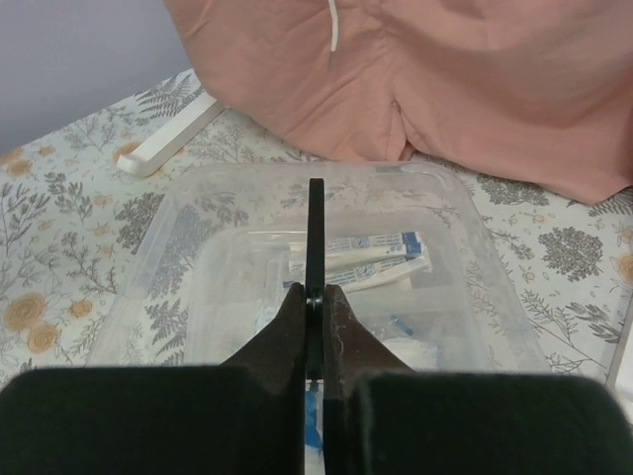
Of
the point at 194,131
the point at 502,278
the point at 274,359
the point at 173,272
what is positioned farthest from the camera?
the point at 194,131

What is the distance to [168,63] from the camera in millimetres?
647

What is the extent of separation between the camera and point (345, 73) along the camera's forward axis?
437mm

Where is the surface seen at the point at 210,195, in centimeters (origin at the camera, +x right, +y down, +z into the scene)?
(-11.8, -4.7, 47.7)

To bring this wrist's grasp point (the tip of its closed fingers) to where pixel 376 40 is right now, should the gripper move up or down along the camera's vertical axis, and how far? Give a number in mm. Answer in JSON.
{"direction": "up", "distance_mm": 209}

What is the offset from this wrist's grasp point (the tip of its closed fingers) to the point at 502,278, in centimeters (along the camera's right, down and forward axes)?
(17.0, 1.8, 23.9)

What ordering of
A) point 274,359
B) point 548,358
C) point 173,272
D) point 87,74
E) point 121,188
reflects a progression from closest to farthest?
point 274,359 → point 548,358 → point 173,272 → point 121,188 → point 87,74

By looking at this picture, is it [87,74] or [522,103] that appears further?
[87,74]

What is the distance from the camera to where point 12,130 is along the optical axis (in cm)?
57.6

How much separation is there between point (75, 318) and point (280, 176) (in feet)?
0.817

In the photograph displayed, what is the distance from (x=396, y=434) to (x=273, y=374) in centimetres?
4.8

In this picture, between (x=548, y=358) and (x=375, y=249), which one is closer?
(x=375, y=249)

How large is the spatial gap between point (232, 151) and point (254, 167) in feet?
0.147

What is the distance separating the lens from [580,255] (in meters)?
0.397

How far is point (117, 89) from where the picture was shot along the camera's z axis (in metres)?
0.625

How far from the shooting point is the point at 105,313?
398 mm

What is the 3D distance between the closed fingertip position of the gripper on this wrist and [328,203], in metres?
0.312

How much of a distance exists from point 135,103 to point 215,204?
0.792 ft

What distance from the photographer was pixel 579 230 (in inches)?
16.31

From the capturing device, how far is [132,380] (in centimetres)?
3.3

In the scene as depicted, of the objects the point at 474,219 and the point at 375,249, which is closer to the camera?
the point at 375,249

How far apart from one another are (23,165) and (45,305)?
0.745ft

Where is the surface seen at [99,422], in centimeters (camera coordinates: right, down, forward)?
(-1.6, 1.4, 3.1)

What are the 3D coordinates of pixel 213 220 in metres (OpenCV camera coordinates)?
(-0.110, -0.018, 0.455)

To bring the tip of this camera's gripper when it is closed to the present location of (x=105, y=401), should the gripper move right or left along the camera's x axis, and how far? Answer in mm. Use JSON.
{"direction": "left", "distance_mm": 16}

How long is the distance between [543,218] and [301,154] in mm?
270

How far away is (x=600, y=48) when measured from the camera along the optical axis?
1.122ft
